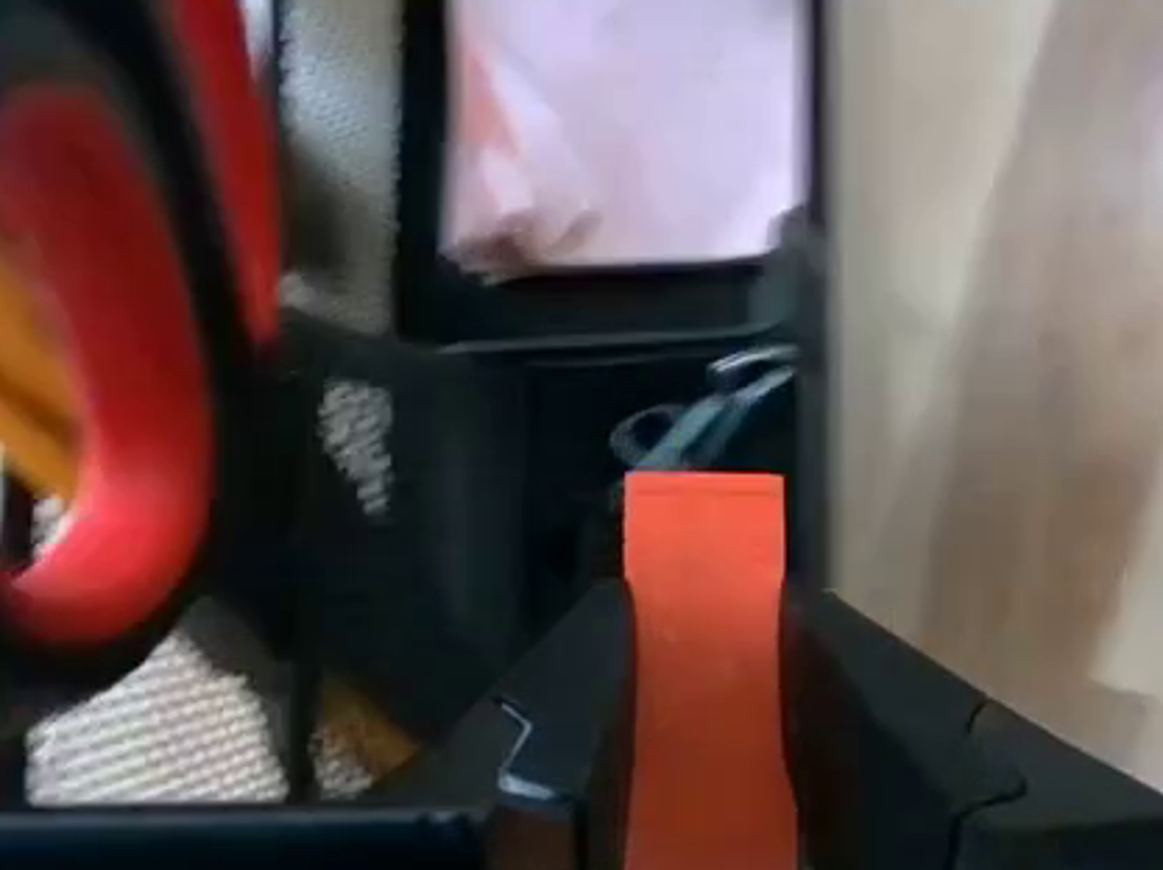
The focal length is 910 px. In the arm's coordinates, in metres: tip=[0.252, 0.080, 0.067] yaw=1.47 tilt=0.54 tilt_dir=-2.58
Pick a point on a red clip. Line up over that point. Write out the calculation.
Red clip: at (704, 567)
Spot straight below the gripper: (724, 630)
Error right in the image ≈ 0.001 m
Error up in the image ≈ 0.008 m
Image right, in the arm's axes = (cos(yaw), sin(yaw)) = (cos(1.47), sin(1.47)) = (0.101, 0.995)
Image up, in the arm's axes = (-sin(yaw), cos(yaw)) = (-0.995, 0.101)
Move = error right × image right + error up × image up = 0.001 × (0.101, 0.995) + 0.008 × (-0.995, 0.101) = (-0.008, 0.002) m
Target = tip + move = (0.252, 0.080) + (-0.008, 0.002) = (0.244, 0.082) m
Length of the move = √((-0.008)² + 0.002²) = 0.008 m
Lined up before moving (within 0.02 m)? 0.008 < 0.02, so yes
